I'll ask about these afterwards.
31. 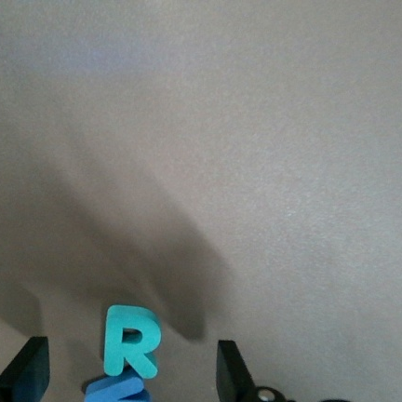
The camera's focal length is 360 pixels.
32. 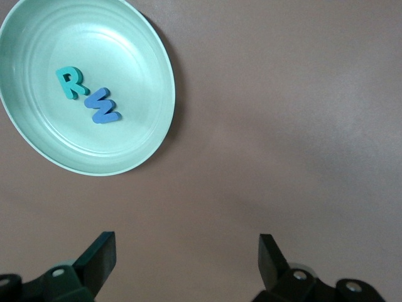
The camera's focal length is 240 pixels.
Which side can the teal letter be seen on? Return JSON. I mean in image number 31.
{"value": "left"}
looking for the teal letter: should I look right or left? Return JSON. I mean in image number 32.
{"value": "left"}
